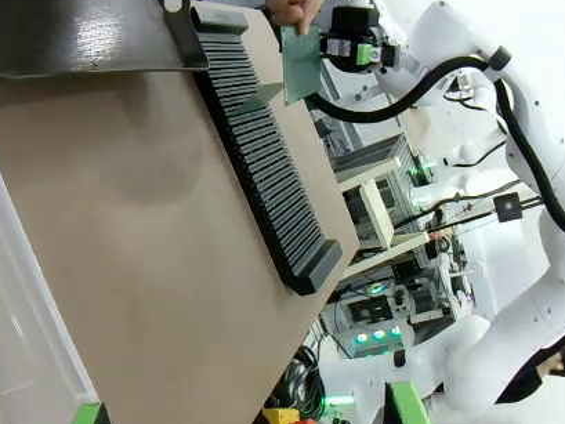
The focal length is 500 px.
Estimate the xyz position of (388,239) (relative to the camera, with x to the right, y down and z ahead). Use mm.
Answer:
(524, 129, 2426)

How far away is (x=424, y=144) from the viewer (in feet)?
10.075

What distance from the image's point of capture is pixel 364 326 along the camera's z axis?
3098 millimetres

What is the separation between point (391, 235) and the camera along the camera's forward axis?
8.113 feet

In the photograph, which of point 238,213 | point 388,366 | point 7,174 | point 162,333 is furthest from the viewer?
point 388,366

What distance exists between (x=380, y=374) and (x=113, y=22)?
2.653 ft

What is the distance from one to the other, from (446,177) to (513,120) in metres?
2.348

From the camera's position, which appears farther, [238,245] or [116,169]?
[238,245]

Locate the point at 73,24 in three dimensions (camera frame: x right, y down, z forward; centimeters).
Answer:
(-22.6, -21.6, 50.1)

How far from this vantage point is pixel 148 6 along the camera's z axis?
2.110 ft

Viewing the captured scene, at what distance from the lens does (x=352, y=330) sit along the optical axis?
3083 millimetres

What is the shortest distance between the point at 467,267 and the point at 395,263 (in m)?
0.448

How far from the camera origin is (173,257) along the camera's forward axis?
563 millimetres

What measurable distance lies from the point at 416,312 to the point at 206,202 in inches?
104.04

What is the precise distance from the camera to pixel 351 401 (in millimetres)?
1001

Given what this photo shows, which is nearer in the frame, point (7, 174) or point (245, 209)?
point (7, 174)

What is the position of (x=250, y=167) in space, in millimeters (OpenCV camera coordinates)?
(-47, -67, 758)

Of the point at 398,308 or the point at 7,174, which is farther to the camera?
the point at 398,308

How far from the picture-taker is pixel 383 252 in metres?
2.487

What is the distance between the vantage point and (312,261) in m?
0.839

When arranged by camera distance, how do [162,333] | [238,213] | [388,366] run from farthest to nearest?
[388,366] → [238,213] → [162,333]

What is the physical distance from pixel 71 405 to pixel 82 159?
0.266 m

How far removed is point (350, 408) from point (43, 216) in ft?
2.657
